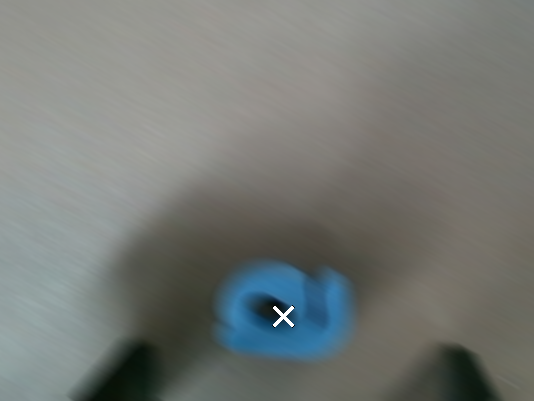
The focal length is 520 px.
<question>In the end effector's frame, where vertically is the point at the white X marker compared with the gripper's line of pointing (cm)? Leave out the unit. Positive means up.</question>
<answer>2.6</answer>
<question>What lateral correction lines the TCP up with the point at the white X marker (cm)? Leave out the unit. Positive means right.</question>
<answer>-0.3</answer>
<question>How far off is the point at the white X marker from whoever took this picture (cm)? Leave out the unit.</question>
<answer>14.3</answer>
